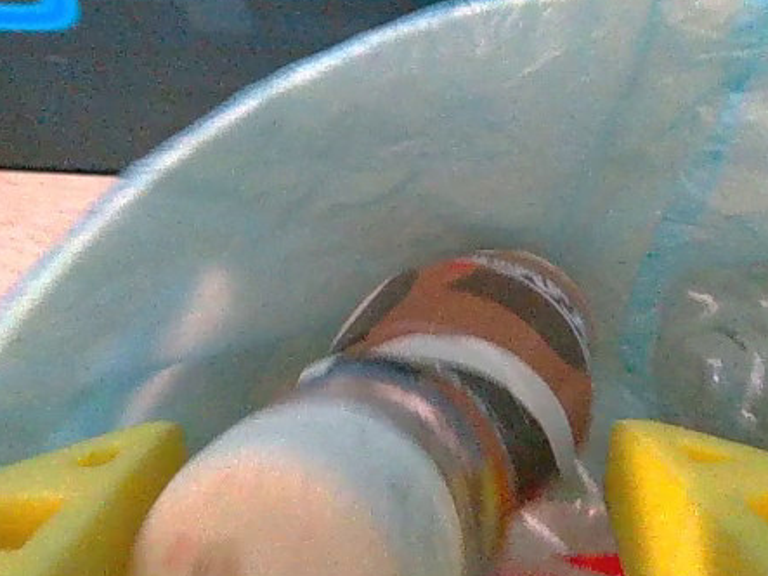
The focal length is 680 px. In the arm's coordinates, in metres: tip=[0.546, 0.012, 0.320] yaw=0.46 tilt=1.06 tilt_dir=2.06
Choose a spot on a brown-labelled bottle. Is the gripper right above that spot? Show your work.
Brown-labelled bottle: at (468, 335)
Where the gripper would land: (395, 455)
Offset right in the picture ≈ 0.012 m
Offset up in the picture ≈ 0.023 m
Picture right, in the arm's axes = (cos(yaw), sin(yaw)) = (cos(0.46), sin(0.46)) = (0.896, 0.444)
Picture up, in the arm's axes = (-sin(yaw), cos(yaw)) = (-0.444, 0.896)
Move = offset right * picture right + offset up * picture up = 0.012 * (0.896, 0.444) + 0.023 * (-0.444, 0.896) = (0.001, 0.026) m
Goal = tip + move = (0.546, 0.012) + (0.001, 0.026) = (0.547, 0.038) m
Length of the move = sqrt(0.001^2 + 0.026^2) = 0.026 m
Lined up (within 0.02 m)? 0.026 >= 0.02, so no
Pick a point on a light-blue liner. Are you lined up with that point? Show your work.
Light-blue liner: at (351, 179)
Where the gripper would land: (395, 455)
Offset right in the picture ≈ -0.011 m
Offset up in the picture ≈ 0.072 m
Picture right, in the arm's axes = (cos(yaw), sin(yaw)) = (cos(0.46), sin(0.46)) = (0.896, 0.444)
Picture up, in the arm's axes = (-sin(yaw), cos(yaw)) = (-0.444, 0.896)
Move = offset right * picture right + offset up * picture up = -0.011 * (0.896, 0.444) + 0.072 * (-0.444, 0.896) = (-0.042, 0.060) m
Goal = tip + move = (0.546, 0.012) + (-0.042, 0.060) = (0.504, 0.072) m
Length of the move = sqrt((-0.042)^2 + 0.060^2) = 0.073 m
Lined up (within 0.02 m)? 0.073 >= 0.02, so no
